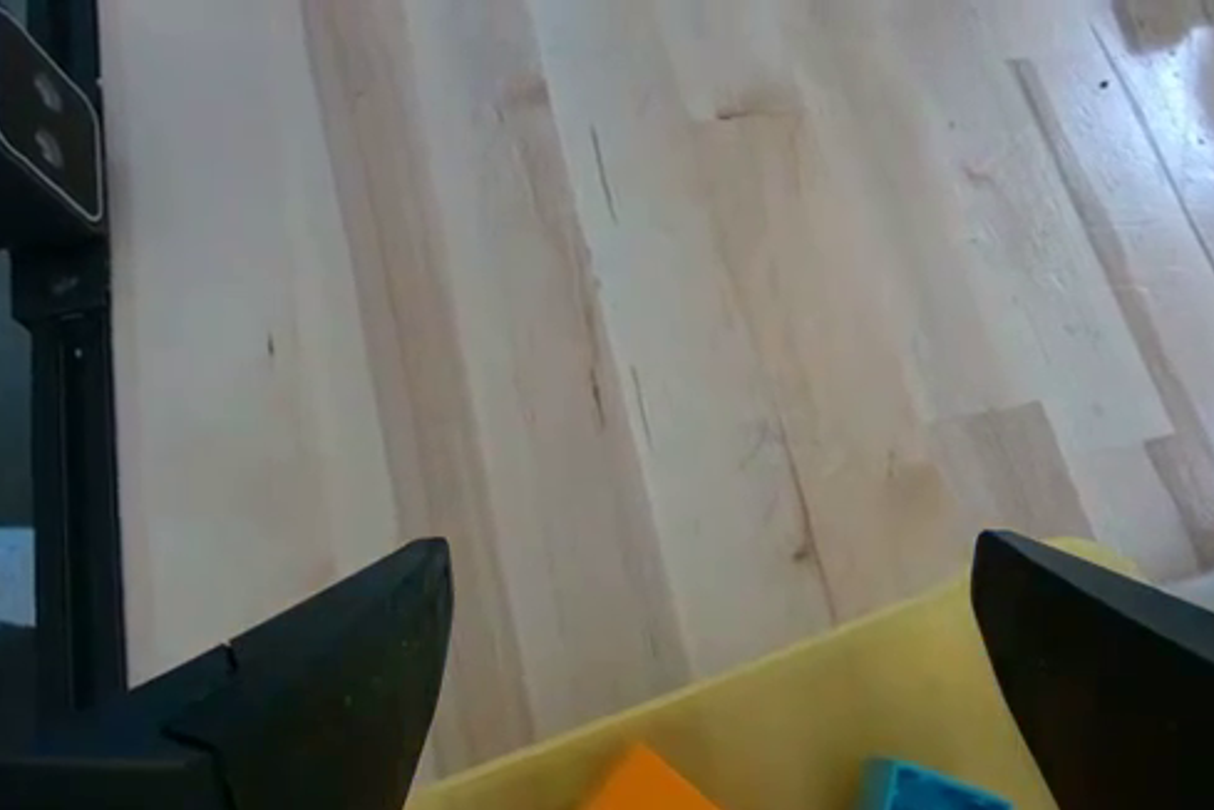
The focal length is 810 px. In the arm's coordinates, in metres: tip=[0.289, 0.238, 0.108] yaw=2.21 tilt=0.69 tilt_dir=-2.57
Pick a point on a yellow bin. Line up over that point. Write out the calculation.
Yellow bin: pixel (686, 744)
Spot straight below the gripper: (672, 653)
Error right in the picture ≈ 0.004 m
Error up in the picture ≈ -0.023 m
Picture right, in the arm's axes = (cos(yaw), sin(yaw)) = (cos(2.21), sin(2.21)) = (-0.597, 0.803)
Picture up, in the arm's axes = (-sin(yaw), cos(yaw)) = (-0.803, -0.597)
Move = error right × picture right + error up × picture up = 0.004 × (-0.597, 0.803) + (-0.023) × (-0.803, -0.597) = (0.016, 0.017) m
New position = tip + move = (0.289, 0.238) + (0.016, 0.017) = (0.305, 0.255) m
Length of the move = √(0.016² + 0.017²) = 0.023 m
Already lined up (within 0.02 m)? 0.023 ≥ 0.02, so no
